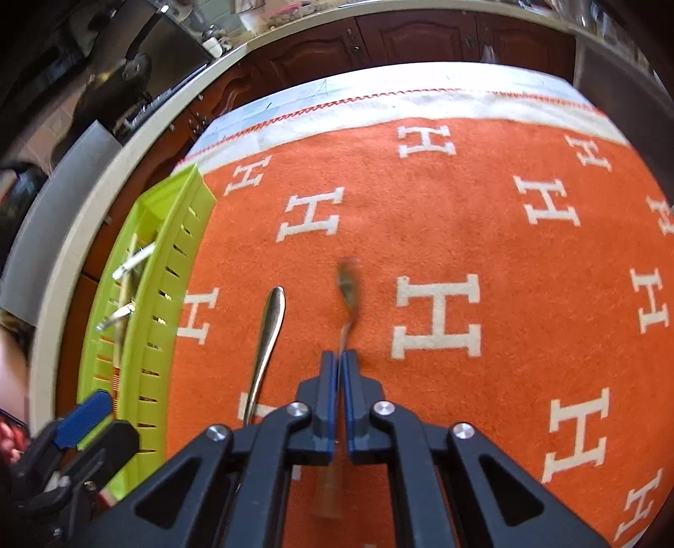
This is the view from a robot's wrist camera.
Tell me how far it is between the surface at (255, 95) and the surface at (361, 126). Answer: 671 mm
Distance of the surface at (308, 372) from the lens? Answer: 134 mm
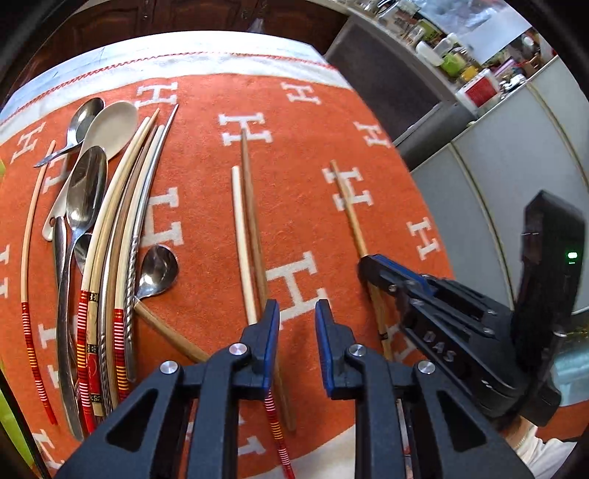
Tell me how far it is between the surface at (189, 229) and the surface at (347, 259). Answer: 121 mm
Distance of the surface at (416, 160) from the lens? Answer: 593 mm
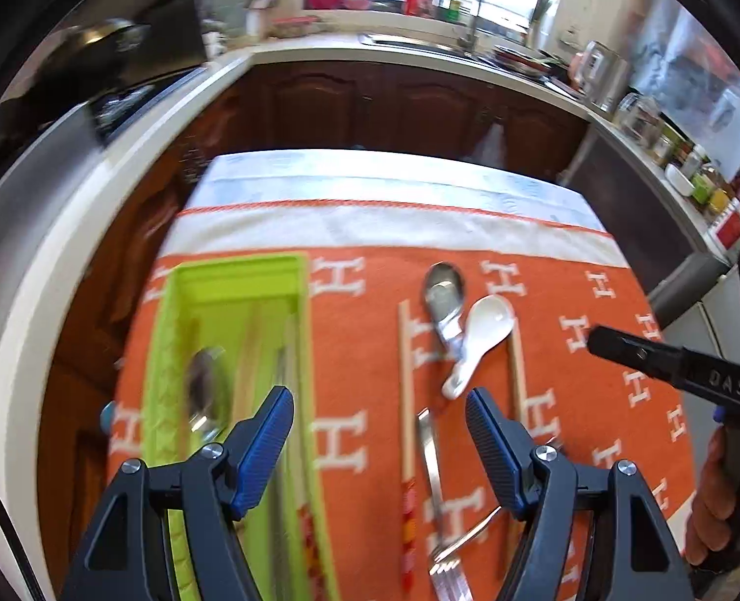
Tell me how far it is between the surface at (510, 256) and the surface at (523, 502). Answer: 312 mm
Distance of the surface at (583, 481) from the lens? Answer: 58 mm
